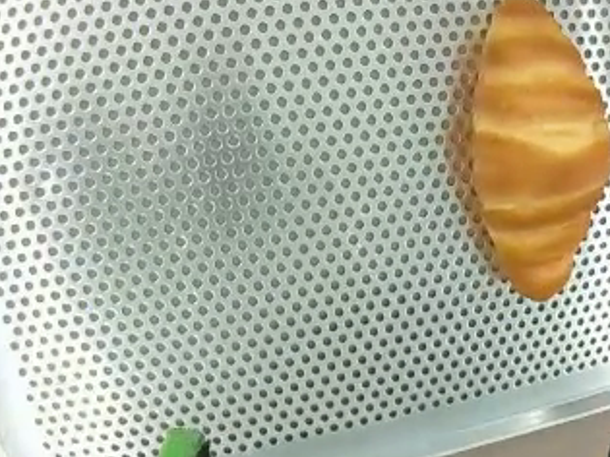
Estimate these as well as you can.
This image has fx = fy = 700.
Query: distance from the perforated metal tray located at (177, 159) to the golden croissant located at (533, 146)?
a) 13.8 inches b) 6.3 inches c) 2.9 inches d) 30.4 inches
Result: b) 6.3 inches
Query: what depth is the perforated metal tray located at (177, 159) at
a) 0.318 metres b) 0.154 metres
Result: a) 0.318 metres
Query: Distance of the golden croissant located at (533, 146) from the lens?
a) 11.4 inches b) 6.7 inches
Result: a) 11.4 inches
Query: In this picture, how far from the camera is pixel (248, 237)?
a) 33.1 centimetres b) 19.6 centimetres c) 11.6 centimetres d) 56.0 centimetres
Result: a) 33.1 centimetres
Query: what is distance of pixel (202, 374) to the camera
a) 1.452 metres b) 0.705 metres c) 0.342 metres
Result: c) 0.342 metres
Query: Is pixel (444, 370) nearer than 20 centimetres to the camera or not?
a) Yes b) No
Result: b) No
